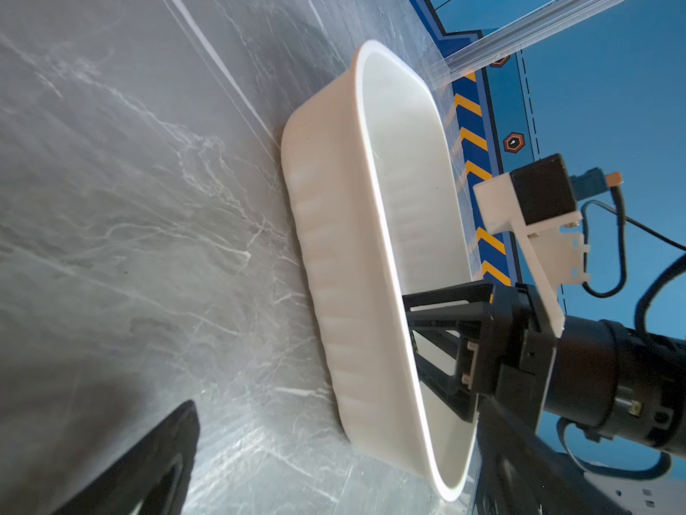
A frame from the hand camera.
<question>Camera distance of the bin at pixel (331, 268) (millimeters)?</question>
<answer>Approx. 158 mm</answer>
<question>Quick one: depth of point (470, 386) (millimeters)?</question>
<answer>Approx. 176 mm</answer>
<question>Point (624, 21) or point (328, 32): which one is nearer the camera?</question>
<answer>Point (328, 32)</answer>
